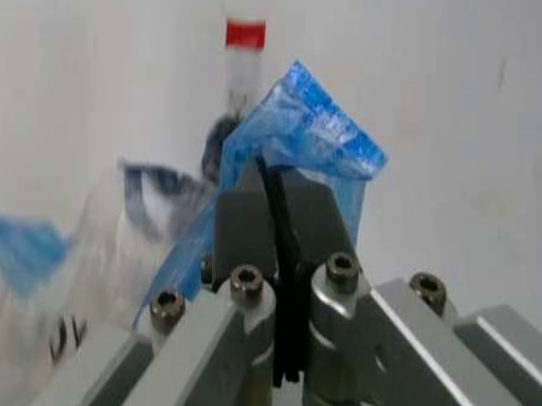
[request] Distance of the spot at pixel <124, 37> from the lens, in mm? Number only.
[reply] 511
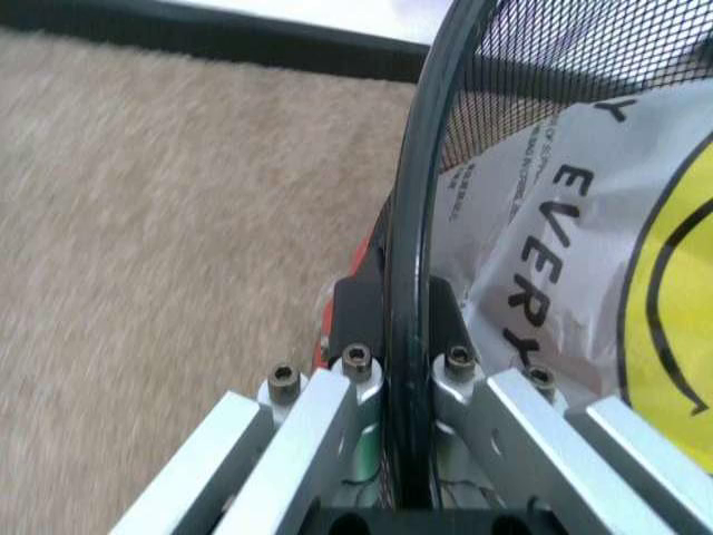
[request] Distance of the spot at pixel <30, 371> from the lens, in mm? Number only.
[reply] 284
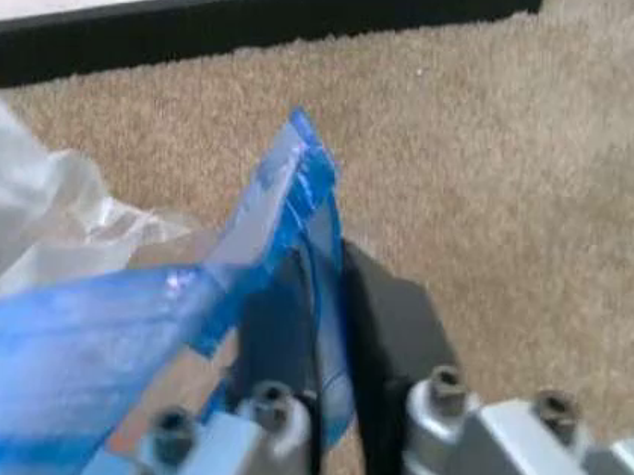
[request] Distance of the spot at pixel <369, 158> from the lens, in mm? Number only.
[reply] 433
